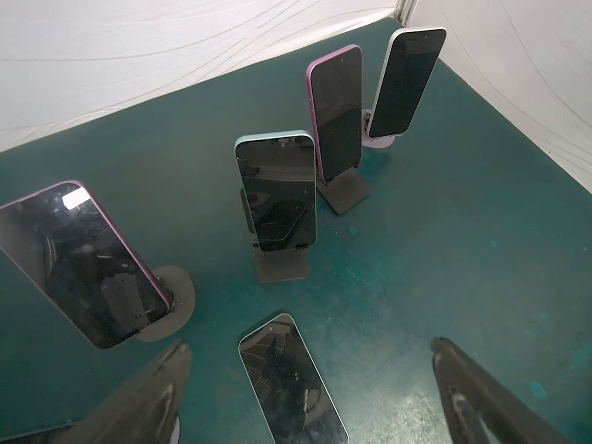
Prompt: Would you be wrong to say the pink phone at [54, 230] is in neither the centre nor the left of the picture?
Response: yes

Prompt: To get rid of the pink phone with a single half-width crop, which side should I cut away, right or left?
Response: left

